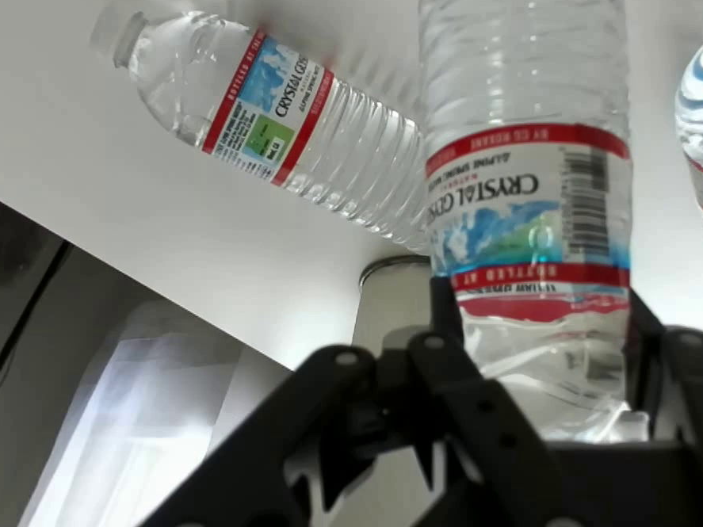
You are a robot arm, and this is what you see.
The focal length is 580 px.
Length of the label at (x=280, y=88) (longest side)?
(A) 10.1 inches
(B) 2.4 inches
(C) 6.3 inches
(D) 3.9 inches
(B)
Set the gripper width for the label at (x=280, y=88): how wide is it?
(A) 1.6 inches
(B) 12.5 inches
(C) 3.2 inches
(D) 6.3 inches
(A)
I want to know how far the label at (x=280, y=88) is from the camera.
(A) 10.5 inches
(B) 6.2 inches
(A)
